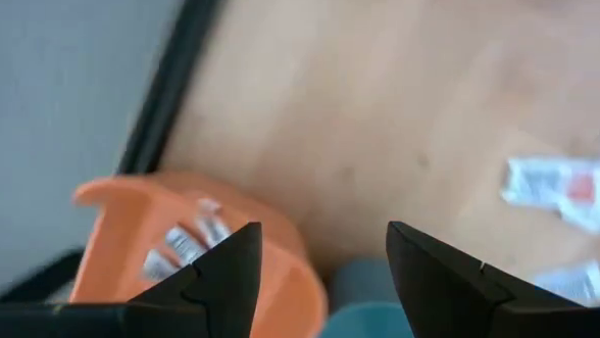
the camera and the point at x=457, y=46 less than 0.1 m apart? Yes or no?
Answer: No.
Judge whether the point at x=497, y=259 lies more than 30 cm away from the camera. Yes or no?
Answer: No.
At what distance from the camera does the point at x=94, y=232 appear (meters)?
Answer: 0.192 m.
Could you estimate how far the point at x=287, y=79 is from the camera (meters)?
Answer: 0.215 m.
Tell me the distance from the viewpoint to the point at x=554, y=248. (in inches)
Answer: 9.3 in.
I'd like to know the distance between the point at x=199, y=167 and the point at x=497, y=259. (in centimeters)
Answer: 22.4 cm.
